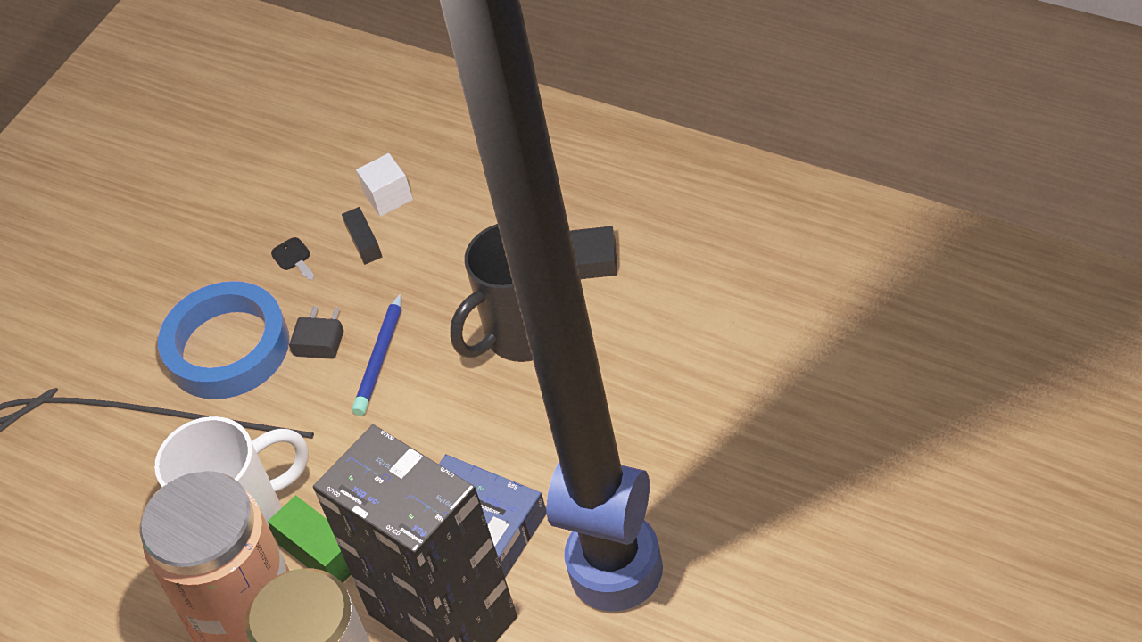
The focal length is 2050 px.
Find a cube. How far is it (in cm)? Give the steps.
Pixel: (384, 185)
Edges: (373, 161), (396, 207)
Size in the image = √((396 - 373)² + (207 - 161)²) = 51 px
Physical size ≈ 4.4 cm
Distance from the camera = focal length · physical size / size in the image = 2050 · 4.4 / 51 = 176.9 cm
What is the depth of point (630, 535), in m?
1.420
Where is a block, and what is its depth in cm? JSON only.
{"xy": [361, 235], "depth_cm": 172.8}
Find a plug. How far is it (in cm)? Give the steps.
Pixel: (317, 336)
Edges: (293, 330), (342, 333)
Size in the image = √((342 - 293)² + (333 - 330)²) = 49 px
Physical size ≈ 4.0 cm
Distance from the camera = focal length · physical size / size in the image = 2050 · 4.0 / 49 = 167.3 cm
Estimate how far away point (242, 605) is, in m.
1.450
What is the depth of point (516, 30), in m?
1.073
